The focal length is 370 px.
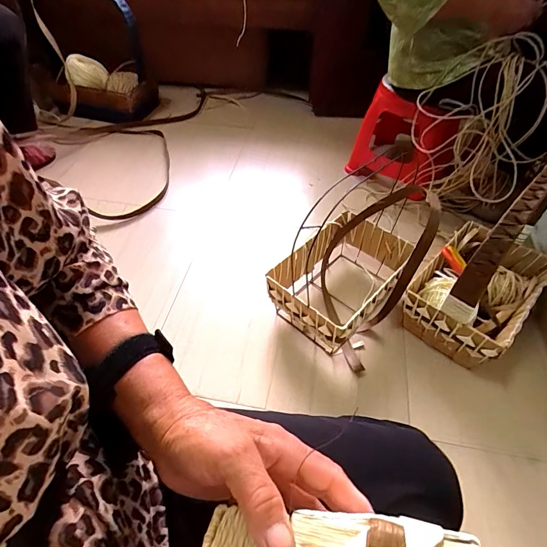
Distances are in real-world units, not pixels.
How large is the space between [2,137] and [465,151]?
1.153 metres

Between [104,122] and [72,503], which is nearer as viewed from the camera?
[72,503]

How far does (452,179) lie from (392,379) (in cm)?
61.7

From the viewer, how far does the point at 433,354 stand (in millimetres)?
911

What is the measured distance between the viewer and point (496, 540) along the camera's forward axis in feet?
2.250

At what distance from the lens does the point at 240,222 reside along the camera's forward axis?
6.413ft

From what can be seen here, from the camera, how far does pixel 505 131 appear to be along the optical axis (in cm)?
96.3

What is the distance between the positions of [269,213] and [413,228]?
842mm

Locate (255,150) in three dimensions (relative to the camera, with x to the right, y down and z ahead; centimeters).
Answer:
(-8.2, -57.4, 172.6)

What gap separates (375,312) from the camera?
946 millimetres

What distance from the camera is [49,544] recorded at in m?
0.215

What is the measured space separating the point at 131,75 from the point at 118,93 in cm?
9.8

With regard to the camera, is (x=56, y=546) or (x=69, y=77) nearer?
(x=56, y=546)

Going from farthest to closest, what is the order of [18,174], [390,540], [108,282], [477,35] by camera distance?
[477,35], [108,282], [18,174], [390,540]

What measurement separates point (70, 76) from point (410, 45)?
51.58 inches

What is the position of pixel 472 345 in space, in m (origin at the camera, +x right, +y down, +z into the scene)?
(0.429, 0.156, 0.796)

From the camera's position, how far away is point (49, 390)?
18.9 centimetres

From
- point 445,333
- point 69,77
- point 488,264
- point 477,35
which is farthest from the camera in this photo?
point 69,77

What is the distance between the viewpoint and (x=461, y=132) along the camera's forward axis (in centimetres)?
100.7

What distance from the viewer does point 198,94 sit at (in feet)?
5.813

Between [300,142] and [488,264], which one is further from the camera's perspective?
[300,142]

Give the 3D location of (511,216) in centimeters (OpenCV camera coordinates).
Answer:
(41.1, -9.9, 63.8)

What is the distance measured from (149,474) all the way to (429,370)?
73.7cm
